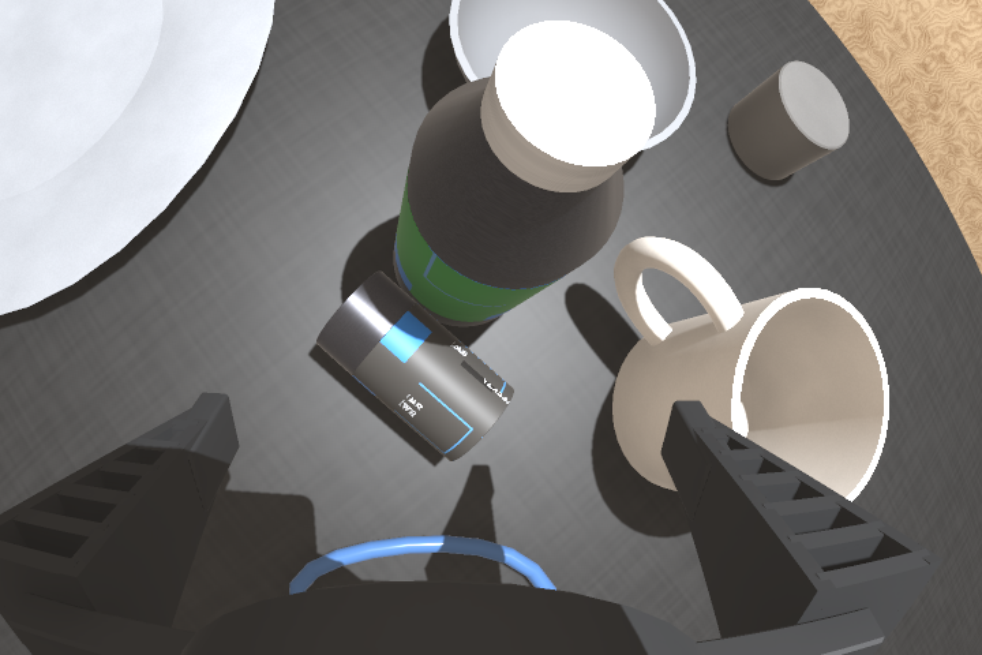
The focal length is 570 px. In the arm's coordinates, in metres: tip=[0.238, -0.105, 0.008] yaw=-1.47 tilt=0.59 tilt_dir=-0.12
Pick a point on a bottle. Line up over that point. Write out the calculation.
Bottle: at (520, 172)
Spot straight below the gripper: (416, 416)
Offset right in the image ≈ 0.011 m
Offset up in the image ≈ 0.046 m
Image right, in the arm's axes = (cos(yaw), sin(yaw)) = (cos(-1.47), sin(-1.47)) = (0.101, -0.995)
Image up, in the arm's axes = (-sin(yaw), cos(yaw)) = (0.995, 0.101)
Move = offset right × image right + offset up × image up = 0.011 × (0.101, -0.995) + 0.046 × (0.995, 0.101) = (0.047, -0.006) m
Goal = tip + move = (0.238, -0.105) + (0.047, -0.006) = (0.285, -0.111) m
Length of the move = √(0.047² + (-0.006)²) = 0.047 m
Lined up before the move (within 0.02 m)? 0.047 ≥ 0.02, so no
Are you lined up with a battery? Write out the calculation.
Battery: at (415, 366)
Spot straight below the gripper: (416, 416)
Offset right in the image ≈ 0.000 m
Offset up in the image ≈ 0.015 m
Image right, in the arm's axes = (cos(yaw), sin(yaw)) = (cos(-1.47), sin(-1.47)) = (0.101, -0.995)
Image up, in the arm's axes = (-sin(yaw), cos(yaw)) = (0.995, 0.101)
Move = offset right × image right + offset up × image up = 0.000 × (0.101, -0.995) + 0.015 × (0.995, 0.101) = (0.015, 0.002) m
Goal = tip + move = (0.238, -0.105) + (0.015, 0.002) = (0.253, -0.103) m
Length of the move = √(0.015² + 0.002²) = 0.015 m
Lined up (within 0.02 m)? 0.015 < 0.02, so yes
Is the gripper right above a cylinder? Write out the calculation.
Cylinder: at (789, 122)
Spot straight below the gripper: (416, 416)
Offset right in the image ≈ 0.153 m
Offset up in the image ≈ 0.118 m
Image right, in the arm's axes = (cos(yaw), sin(yaw)) = (cos(-1.47), sin(-1.47)) = (0.101, -0.995)
Image up, in the arm's axes = (-sin(yaw), cos(yaw)) = (0.995, 0.101)
Move = offset right × image right + offset up × image up = 0.153 × (0.101, -0.995) + 0.118 × (0.995, 0.101) = (0.133, -0.140) m
Goal = tip + move = (0.238, -0.105) + (0.133, -0.140) = (0.371, -0.245) m
Length of the move = √(0.133² + (-0.140)²) = 0.193 m
Lined up (within 0.02 m)? 0.193 ≥ 0.02, so no
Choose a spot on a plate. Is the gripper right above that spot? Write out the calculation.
Plate: at (36, 138)
Spot straight below the gripper: (416, 416)
Offset right in the image ≈ -0.168 m
Offset up in the image ≈ 0.108 m
Image right, in the arm's axes = (cos(yaw), sin(yaw)) = (cos(-1.47), sin(-1.47)) = (0.101, -0.995)
Image up, in the arm's axes = (-sin(yaw), cos(yaw)) = (0.995, 0.101)
Move = offset right × image right + offset up × image up = -0.168 × (0.101, -0.995) + 0.108 × (0.995, 0.101) = (0.090, 0.178) m
Goal = tip + move = (0.238, -0.105) + (0.090, 0.178) = (0.328, 0.073) m
Length of the move = √(0.090² + 0.178²) = 0.199 m
Lined up (within 0.02 m)? 0.199 ≥ 0.02, so no
